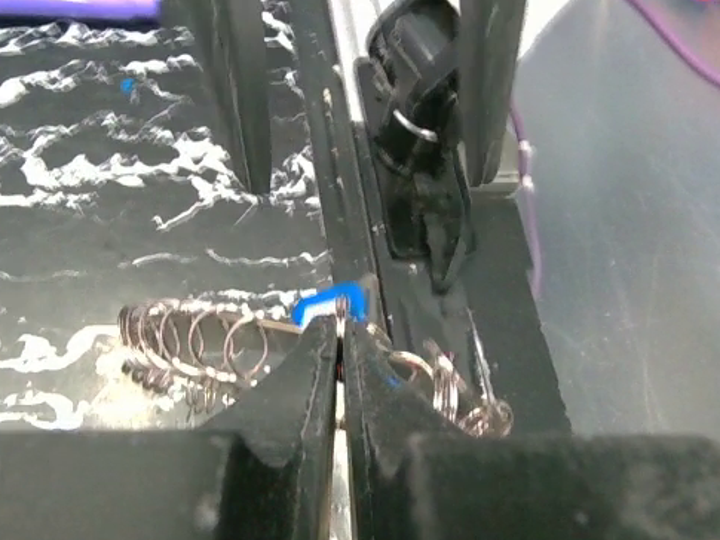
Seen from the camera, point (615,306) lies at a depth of eighteen inches.
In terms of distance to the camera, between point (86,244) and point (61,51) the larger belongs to point (61,51).
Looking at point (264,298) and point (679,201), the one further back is point (679,201).
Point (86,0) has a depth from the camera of eighteen inches.
